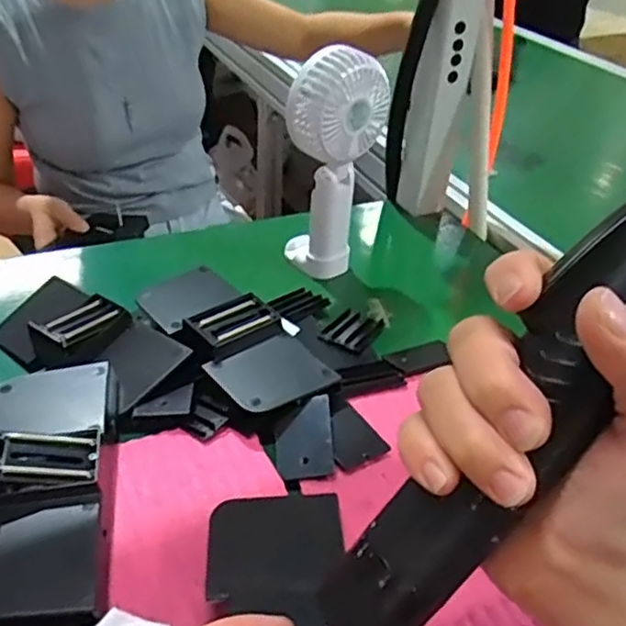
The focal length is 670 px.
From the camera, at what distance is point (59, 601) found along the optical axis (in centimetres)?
31.8

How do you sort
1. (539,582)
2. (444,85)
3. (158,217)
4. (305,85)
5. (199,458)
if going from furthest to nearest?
(158,217)
(444,85)
(305,85)
(199,458)
(539,582)

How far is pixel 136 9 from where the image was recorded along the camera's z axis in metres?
0.852

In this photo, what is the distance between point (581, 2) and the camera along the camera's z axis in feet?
6.455

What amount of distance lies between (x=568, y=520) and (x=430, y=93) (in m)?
0.536

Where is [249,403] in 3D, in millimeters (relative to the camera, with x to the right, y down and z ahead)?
(-41, 57, 427)

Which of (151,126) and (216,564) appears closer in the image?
(216,564)

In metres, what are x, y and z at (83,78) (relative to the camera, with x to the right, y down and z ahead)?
(-0.290, -0.297, 0.850)

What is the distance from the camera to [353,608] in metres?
0.218

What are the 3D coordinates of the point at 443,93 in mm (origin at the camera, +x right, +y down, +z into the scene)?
(128, -215, 658)

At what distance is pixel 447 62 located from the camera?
641 millimetres

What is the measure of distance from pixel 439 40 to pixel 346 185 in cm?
18.1

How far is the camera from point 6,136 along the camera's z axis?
0.878m

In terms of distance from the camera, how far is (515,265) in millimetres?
211

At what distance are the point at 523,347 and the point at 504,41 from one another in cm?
51.9

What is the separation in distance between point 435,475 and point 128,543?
8.85 inches

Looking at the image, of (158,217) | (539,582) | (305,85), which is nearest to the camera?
(539,582)

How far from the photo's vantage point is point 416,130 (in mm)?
695

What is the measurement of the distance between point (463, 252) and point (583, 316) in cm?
53.1

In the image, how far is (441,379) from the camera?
21.6 cm

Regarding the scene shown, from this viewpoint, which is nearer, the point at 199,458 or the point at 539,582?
the point at 539,582

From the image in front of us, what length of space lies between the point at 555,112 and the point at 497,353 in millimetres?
1469

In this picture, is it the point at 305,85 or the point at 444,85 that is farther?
the point at 444,85
